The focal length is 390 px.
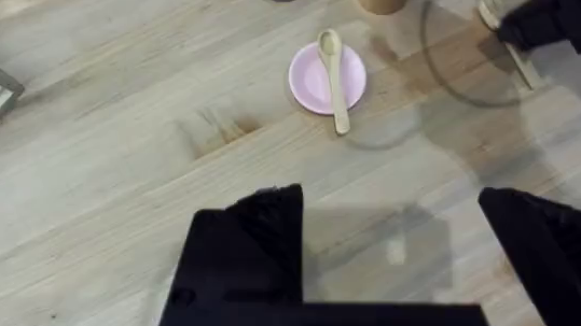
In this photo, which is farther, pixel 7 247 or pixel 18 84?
pixel 18 84

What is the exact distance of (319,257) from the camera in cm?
37.8

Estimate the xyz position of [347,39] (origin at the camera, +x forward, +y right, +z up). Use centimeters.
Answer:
(42.2, 6.2, 13.3)

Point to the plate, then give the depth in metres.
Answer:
[308,80], 0.408 metres

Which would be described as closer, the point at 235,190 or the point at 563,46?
the point at 235,190

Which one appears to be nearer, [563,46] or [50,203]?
[50,203]

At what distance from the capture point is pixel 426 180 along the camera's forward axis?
393 mm

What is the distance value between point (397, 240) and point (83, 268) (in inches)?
11.89

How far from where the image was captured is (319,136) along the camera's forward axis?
402 mm

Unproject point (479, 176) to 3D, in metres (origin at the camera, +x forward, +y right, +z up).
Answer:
(0.393, 0.192, -0.014)

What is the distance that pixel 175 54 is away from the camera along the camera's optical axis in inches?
16.48

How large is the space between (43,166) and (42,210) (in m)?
0.044

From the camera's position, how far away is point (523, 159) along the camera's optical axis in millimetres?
396

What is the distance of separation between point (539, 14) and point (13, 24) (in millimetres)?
508

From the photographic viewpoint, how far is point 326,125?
1.324 ft

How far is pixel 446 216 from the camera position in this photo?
385 millimetres

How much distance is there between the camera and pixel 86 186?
392 millimetres

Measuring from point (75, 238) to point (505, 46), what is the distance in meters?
0.483
